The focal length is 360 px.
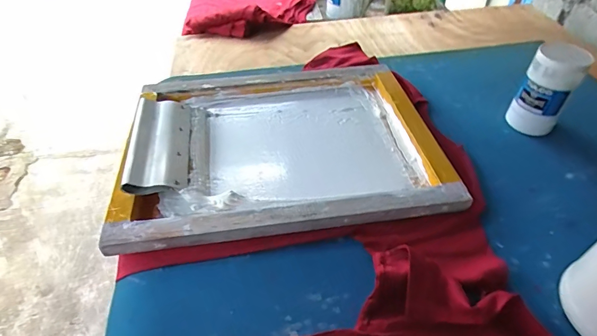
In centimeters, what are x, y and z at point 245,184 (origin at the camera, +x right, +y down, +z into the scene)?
(-10.2, 3.2, 69.6)

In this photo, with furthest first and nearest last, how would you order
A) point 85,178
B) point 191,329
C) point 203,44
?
point 85,178 > point 203,44 > point 191,329

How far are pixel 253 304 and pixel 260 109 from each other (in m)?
0.480

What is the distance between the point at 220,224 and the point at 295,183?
185 mm

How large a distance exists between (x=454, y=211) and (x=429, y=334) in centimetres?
22.7

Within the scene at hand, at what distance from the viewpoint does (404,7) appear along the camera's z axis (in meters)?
1.346

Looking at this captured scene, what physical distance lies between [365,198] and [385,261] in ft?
0.396

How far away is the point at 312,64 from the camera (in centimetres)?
101.7

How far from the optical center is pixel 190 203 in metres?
0.653

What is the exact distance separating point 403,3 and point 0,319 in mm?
1961

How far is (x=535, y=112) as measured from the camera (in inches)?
29.92

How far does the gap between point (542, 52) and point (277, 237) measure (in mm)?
624

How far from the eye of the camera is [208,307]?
525 millimetres

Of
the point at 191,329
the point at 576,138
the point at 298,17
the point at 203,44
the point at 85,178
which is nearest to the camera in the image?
the point at 191,329

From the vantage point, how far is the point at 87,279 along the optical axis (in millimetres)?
1522

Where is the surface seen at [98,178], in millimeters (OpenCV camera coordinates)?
(-1049, 54, 1913)

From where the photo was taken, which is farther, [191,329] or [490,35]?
[490,35]

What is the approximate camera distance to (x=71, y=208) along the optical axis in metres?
1.816

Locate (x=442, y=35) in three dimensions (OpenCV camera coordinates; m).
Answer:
(0.458, -0.421, 1.159)

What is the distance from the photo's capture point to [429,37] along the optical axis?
1.148 m

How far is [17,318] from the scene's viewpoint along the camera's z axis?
142.6 centimetres

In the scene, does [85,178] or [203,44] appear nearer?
[203,44]

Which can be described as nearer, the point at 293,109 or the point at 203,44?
the point at 293,109
